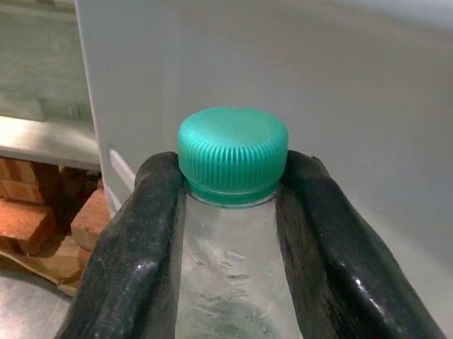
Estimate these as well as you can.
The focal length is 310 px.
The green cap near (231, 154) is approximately 3cm in width.
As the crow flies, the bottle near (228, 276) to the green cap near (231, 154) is 5cm.
